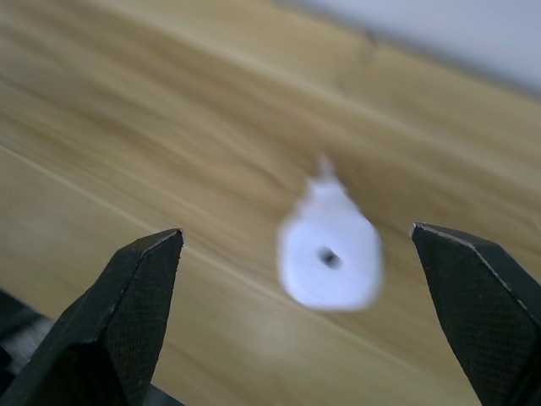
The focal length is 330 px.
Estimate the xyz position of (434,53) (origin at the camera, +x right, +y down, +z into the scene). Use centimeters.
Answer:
(11.2, -10.3, 22.3)

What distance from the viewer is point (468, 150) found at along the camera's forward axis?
0.21 meters

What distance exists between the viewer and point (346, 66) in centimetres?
23.2

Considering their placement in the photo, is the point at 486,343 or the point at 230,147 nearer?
the point at 486,343

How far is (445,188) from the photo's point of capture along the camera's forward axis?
215 mm

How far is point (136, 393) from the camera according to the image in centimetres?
6.7

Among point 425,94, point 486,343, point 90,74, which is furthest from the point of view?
point 90,74

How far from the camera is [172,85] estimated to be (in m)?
0.25

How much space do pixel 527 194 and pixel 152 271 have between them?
232 millimetres

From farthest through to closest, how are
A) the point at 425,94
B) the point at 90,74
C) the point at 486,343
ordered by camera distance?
the point at 90,74 > the point at 425,94 > the point at 486,343

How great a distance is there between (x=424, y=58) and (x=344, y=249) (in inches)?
5.60

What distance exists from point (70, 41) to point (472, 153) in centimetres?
31.8

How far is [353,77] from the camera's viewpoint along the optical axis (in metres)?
0.23

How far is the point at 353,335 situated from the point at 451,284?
154 millimetres

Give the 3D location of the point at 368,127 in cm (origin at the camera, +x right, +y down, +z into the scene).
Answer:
(6.7, -5.3, 22.7)

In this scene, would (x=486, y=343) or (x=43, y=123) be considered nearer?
(x=486, y=343)

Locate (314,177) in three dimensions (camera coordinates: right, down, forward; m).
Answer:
(0.030, -0.018, 0.230)

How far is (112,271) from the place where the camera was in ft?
0.23

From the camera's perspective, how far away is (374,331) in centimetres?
21.6

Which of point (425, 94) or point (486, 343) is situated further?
point (425, 94)

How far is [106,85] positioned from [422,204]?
0.25 meters

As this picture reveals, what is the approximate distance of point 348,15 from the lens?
0.773 ft

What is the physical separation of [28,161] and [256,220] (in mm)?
195
